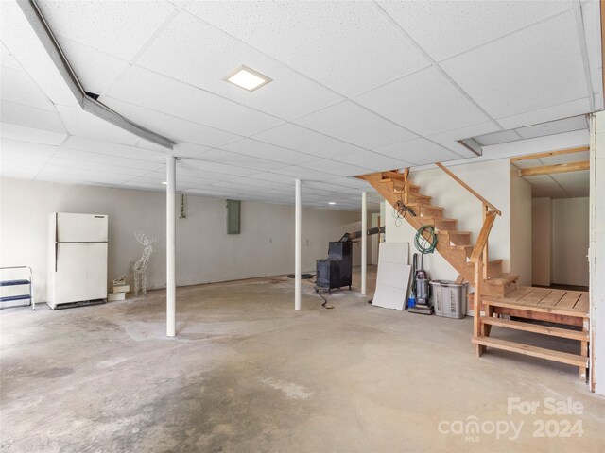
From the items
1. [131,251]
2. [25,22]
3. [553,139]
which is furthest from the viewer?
[131,251]

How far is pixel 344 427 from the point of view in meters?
2.13

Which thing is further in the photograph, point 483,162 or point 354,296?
point 354,296

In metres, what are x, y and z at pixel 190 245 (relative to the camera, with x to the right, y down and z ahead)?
(-2.98, 0.52, 8.09)

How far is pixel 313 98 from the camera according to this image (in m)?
2.33

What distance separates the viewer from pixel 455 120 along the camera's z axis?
9.20ft

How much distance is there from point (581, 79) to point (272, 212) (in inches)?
332

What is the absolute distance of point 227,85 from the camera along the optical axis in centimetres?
212

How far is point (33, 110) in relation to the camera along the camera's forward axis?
2.44m

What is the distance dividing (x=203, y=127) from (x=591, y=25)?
2.81 metres

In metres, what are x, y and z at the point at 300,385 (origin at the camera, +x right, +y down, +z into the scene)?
(-0.02, 1.42, 2.71)

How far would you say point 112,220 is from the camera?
22.5 ft

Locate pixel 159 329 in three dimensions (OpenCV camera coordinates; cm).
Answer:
(-203, 146, 430)

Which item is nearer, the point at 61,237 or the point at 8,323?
the point at 8,323

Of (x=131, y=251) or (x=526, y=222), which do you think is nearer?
(x=526, y=222)

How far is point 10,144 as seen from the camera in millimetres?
3445

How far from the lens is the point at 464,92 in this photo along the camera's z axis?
89.3 inches

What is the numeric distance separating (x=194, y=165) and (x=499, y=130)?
3915 mm

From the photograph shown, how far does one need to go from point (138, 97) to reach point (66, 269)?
4.84 m

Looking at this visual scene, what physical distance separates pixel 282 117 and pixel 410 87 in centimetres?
109

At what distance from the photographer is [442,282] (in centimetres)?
517

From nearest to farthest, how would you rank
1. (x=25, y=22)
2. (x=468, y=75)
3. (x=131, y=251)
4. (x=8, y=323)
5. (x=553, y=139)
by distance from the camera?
(x=25, y=22)
(x=468, y=75)
(x=553, y=139)
(x=8, y=323)
(x=131, y=251)

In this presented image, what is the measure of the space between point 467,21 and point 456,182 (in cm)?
420
